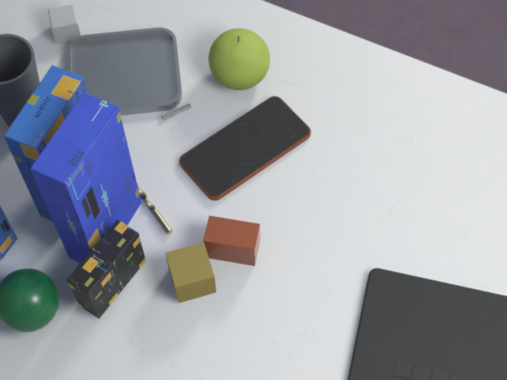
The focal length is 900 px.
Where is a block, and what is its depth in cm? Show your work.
Position in the image: (232, 240)
Edges: (204, 236), (258, 245)
Span in the image = √((258 − 204)² + (245 − 236)²) = 55 px
True span ≈ 5.9 cm
Depth = focal length × true span / span in the image = 900 × 5.9 / 55 = 96.5 cm
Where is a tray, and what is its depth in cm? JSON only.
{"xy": [129, 68], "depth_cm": 112.7}
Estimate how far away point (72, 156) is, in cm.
84.0
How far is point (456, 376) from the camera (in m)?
0.921
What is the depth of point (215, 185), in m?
1.038
